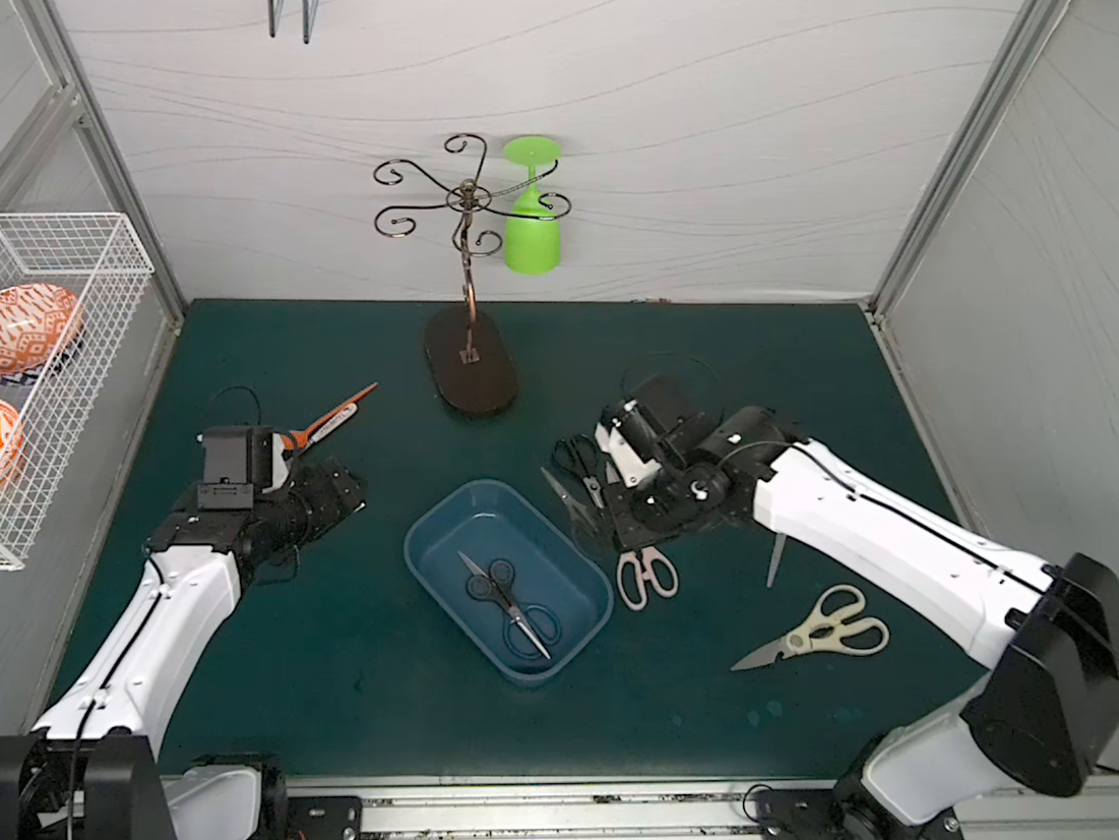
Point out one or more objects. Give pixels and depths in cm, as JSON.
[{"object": "blue handled scissors", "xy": [531, 633], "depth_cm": 87.1}, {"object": "black scissors large", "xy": [516, 618], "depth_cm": 88.3}, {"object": "red patterned bowl", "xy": [9, 335], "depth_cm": 73.9}, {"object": "copper cup holder stand", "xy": [471, 356], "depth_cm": 114.7}, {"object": "cream handled kitchen scissors", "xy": [763, 656], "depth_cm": 86.6}, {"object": "green plastic goblet", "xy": [531, 231], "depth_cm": 100.7}]
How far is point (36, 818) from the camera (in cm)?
44.4
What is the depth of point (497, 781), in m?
0.799
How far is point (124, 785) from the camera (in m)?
0.402
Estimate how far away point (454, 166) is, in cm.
96.1
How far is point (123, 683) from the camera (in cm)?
46.0
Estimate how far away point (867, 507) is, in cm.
51.6
